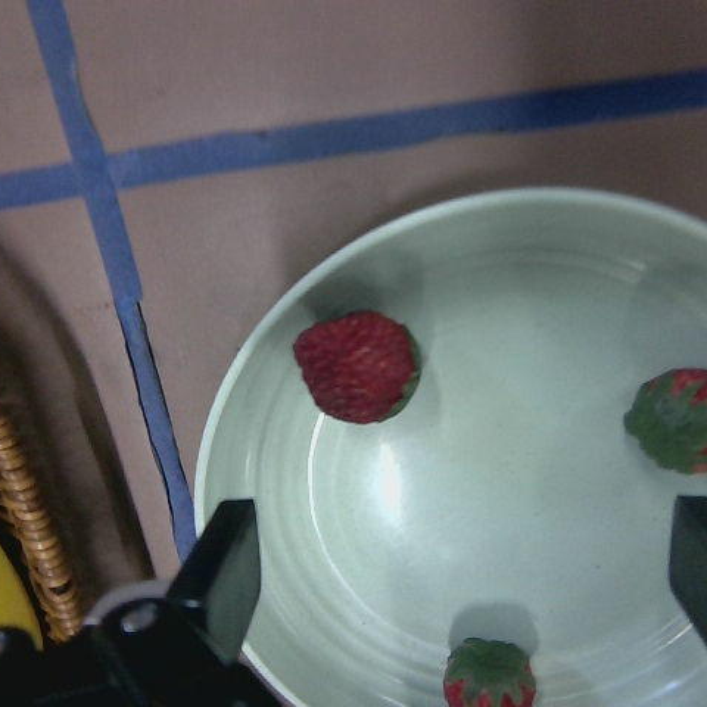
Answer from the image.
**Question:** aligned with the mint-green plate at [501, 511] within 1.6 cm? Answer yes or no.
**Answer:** no

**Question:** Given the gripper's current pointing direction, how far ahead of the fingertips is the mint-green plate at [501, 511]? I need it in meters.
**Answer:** Something like 0.066 m.

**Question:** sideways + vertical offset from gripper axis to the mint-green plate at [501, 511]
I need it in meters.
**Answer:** Shift 0.016 m right and 0.029 m down.

